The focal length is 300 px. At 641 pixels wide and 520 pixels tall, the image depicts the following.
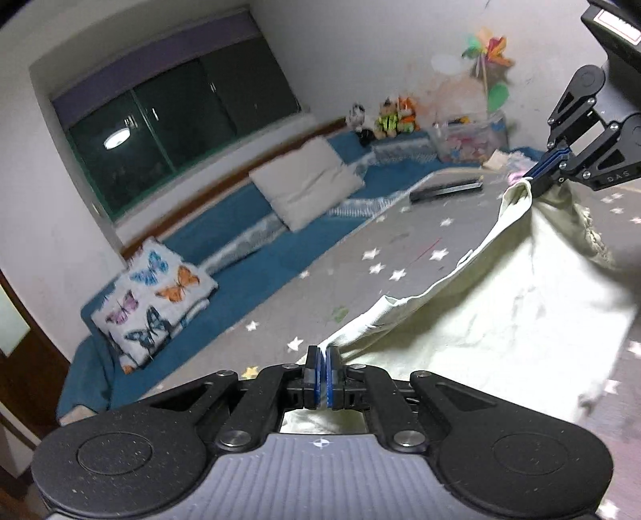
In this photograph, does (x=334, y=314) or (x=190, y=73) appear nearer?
(x=334, y=314)

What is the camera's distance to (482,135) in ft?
4.068

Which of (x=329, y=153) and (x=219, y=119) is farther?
(x=219, y=119)

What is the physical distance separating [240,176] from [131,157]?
3.384 feet

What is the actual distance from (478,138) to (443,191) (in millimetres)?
1064

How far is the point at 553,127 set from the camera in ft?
0.561

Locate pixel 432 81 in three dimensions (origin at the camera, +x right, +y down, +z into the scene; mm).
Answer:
(675, -1243, 1447)

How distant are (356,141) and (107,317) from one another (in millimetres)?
2010

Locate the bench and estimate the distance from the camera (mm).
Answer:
(400, 248), 469 mm

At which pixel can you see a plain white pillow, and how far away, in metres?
[308,184], 1.781 metres

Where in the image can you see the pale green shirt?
(492, 320)

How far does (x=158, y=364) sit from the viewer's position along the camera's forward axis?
3.801ft

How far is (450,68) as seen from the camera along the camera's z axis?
1288 millimetres

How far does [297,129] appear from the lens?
253.4cm

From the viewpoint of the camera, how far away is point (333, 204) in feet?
5.920

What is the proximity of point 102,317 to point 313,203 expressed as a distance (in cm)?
140.4

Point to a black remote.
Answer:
[447,190]

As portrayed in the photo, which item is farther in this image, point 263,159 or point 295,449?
point 263,159

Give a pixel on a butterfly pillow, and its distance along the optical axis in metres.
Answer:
(156, 296), 1.334 metres

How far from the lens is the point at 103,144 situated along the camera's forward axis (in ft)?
5.822

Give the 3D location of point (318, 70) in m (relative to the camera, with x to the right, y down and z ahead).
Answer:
(-0.045, -1.803, 2.074)

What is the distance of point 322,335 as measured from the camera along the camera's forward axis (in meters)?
0.381
